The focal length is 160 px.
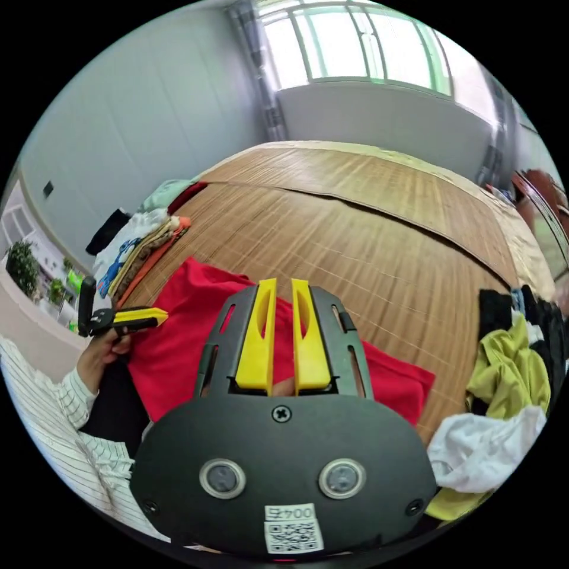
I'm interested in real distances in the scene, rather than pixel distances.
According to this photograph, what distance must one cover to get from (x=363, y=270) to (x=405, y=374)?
21.4 centimetres

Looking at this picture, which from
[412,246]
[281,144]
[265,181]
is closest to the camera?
[412,246]

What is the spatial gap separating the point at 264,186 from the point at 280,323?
0.561m

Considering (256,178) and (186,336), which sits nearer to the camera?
(186,336)

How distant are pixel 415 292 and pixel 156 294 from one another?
0.648m

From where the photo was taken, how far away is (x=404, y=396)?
173 millimetres

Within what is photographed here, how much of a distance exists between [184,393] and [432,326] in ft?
1.597

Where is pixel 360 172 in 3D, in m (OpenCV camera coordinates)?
(0.316, -0.491, 0.560)

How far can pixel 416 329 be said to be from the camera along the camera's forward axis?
0.242 m

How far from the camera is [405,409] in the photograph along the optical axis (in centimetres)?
16.3

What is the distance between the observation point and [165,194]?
0.667 metres

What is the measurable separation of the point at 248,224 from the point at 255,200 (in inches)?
5.60

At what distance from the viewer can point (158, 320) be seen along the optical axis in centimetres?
31.5

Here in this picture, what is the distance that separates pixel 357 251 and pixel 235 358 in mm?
356

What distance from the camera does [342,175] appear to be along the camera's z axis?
55.2 centimetres

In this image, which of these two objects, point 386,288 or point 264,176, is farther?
point 264,176

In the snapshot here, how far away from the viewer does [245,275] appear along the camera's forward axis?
35.2cm

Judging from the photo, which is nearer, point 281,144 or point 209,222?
point 209,222

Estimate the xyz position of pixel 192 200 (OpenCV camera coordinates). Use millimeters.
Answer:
(-479, -447, 696)

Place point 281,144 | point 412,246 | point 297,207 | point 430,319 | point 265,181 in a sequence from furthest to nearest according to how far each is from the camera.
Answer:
point 281,144 > point 265,181 > point 297,207 > point 412,246 > point 430,319

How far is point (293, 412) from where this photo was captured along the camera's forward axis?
4.5 cm

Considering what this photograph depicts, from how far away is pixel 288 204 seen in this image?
0.484 m

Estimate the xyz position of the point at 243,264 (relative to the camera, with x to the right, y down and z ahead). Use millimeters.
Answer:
(-101, -55, 383)
